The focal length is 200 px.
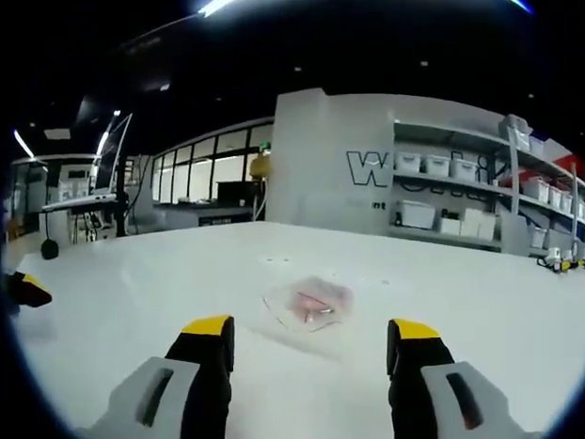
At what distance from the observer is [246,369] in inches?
4.71

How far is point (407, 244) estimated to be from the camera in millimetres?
654

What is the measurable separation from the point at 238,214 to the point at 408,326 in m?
2.640

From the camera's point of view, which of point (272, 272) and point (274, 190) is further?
point (274, 190)

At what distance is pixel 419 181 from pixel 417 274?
7.754 feet

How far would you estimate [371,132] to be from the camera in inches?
94.73

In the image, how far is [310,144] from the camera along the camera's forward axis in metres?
2.701

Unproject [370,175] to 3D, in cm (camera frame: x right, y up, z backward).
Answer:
(103.1, 60.4, -247.5)

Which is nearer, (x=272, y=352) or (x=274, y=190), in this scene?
(x=272, y=352)

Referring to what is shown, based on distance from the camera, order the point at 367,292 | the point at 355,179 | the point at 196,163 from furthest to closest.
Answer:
the point at 196,163
the point at 355,179
the point at 367,292

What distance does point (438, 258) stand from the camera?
470 millimetres

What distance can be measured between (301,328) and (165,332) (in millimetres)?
144

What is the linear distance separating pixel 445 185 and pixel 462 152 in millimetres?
616

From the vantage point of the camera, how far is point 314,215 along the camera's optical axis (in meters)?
2.792

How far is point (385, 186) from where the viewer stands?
7.875ft

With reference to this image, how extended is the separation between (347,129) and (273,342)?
2874mm

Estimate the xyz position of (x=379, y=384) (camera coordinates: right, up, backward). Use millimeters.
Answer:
(63, -124, -99)

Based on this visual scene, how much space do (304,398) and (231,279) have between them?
9.06 inches

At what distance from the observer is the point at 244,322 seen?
186 mm

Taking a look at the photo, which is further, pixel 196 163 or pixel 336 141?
pixel 196 163

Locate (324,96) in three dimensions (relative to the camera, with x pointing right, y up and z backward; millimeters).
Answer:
(449, 1907, -2605)

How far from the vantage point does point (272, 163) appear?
2.926m

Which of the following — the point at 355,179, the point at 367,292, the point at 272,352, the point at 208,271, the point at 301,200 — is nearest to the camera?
the point at 272,352
